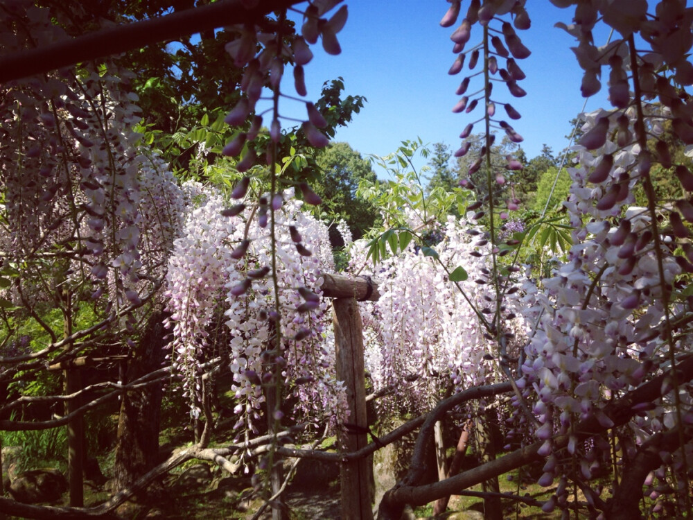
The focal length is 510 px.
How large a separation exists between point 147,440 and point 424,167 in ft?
12.7

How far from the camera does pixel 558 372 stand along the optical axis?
40.3 inches

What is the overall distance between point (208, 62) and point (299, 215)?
1.03 meters

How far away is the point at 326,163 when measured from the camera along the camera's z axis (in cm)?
2122

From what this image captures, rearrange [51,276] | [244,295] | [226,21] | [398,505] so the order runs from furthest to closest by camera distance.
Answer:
[51,276] > [244,295] > [398,505] > [226,21]

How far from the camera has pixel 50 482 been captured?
5.83m

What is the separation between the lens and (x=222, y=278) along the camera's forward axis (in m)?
2.53

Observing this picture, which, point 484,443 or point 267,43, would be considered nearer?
point 267,43

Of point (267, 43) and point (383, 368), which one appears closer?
point (267, 43)

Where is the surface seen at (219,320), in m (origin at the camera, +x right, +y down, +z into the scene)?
(-0.64, 0.30, 2.54)

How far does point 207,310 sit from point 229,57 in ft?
4.45

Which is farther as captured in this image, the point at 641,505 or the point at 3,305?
the point at 641,505

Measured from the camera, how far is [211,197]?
294 cm

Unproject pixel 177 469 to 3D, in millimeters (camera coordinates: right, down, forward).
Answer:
(-2314, 2864, 6906)

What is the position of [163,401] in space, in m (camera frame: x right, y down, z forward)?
(-2.86, 2.21, 7.93)

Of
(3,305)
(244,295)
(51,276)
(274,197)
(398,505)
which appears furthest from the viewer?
(51,276)

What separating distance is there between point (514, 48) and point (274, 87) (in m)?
0.41

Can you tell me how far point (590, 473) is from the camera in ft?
3.09

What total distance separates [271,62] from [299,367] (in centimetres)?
181

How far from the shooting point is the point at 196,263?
95.9 inches

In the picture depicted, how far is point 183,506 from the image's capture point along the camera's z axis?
577 cm

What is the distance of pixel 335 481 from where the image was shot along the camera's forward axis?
654 cm

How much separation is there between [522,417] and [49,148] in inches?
90.0
